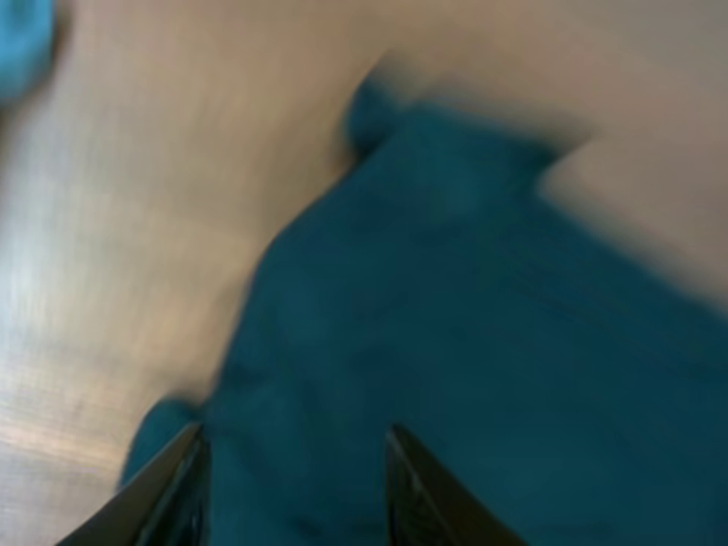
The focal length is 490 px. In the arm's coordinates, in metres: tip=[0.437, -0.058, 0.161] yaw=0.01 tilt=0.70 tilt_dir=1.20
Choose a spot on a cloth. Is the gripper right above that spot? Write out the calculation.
Cloth: at (449, 317)
Where the gripper would land: (199, 395)
Error right in the picture ≈ 0.152 m
Error up in the picture ≈ 0.046 m
Picture right, in the arm's axes = (cos(yaw), sin(yaw)) = (cos(0.01), sin(0.01)) = (1.000, 0.010)
Picture up, in the arm's axes = (-sin(yaw), cos(yaw)) = (-0.010, 1.000)
Move = error right * picture right + error up * picture up = 0.152 * (1.000, 0.010) + 0.046 * (-0.010, 1.000) = (0.152, 0.048) m
Target = tip + move = (0.437, -0.058) + (0.152, 0.048) = (0.589, -0.010) m
Distance to move = sqrt(0.152^2 + 0.048^2) = 0.159 m
Lined up (within 0.02 m)? 0.159 >= 0.02, so no
